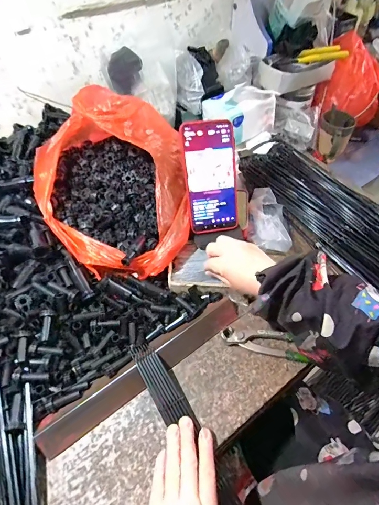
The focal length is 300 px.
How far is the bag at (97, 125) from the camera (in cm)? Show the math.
Edge pixels: (100, 85), (100, 278)
Physical span parallel to the image plane ~ 29.1 cm
Span in pixels = 278 - 85 = 193 px
Depth = focal length * physical span / span in pixels = 300 * 29.1 / 193 = 45.2 cm
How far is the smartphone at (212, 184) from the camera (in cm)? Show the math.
Edge pixels: (205, 120), (218, 231)
Physical span parallel to the image plane ~ 17.0 cm
Span in pixels = sqrt((218 - 205)**2 + (231 - 120)**2) = 112 px
Depth = focal length * physical span / span in pixels = 300 * 17.0 / 112 = 45.5 cm
